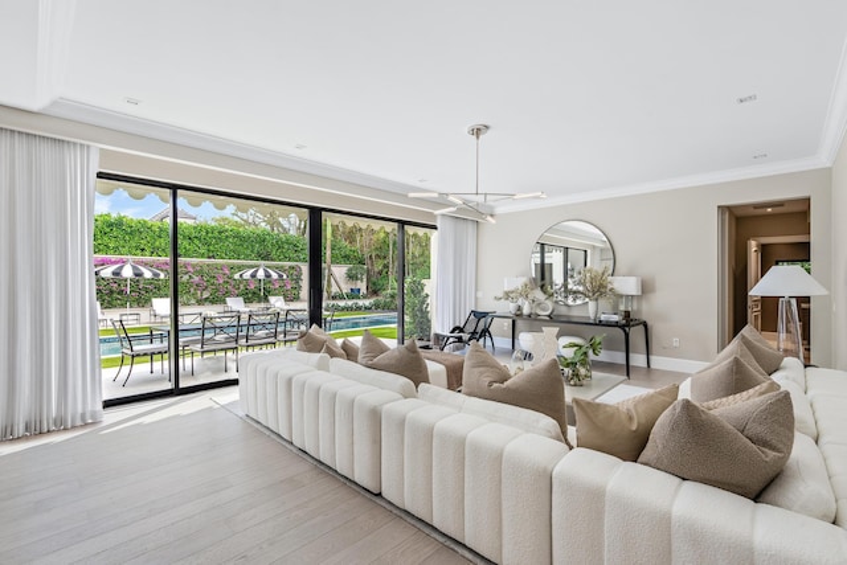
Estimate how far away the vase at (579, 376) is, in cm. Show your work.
Edges: (563, 375), (591, 375)
Physical size ≈ 27.3 cm
Size in the image = 591 - 563 = 28 px
Focal length ≈ 420 px
Distance from the camera = focal length · physical size / size in the image = 420 · 27.3 / 28 = 409.5 cm
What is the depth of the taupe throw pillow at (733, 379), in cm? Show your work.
Edges: (691, 399), (759, 371)
Physical size ≈ 36.3 cm
Size in the image = √((759 - 691)² + (399 - 371)²) = 74 px
Distance from the camera = focal length · physical size / size in the image = 420 · 36.3 / 74 = 206.0 cm
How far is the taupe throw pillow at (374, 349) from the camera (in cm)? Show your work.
Edges: (379, 337), (360, 363)
Physical size ≈ 24.0 cm
Size in the image = √((379 - 360)² + (363 - 337)²) = 32 px
Distance from the camera = focal length · physical size / size in the image = 420 · 24.0 / 32 = 315.0 cm
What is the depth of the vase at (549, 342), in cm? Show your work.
Edges: (550, 326), (550, 358)
Physical size ≈ 30.8 cm
Size in the image = 358 - 326 = 32 px
Distance from the camera = focal length · physical size / size in the image = 420 · 30.8 / 32 = 404.2 cm
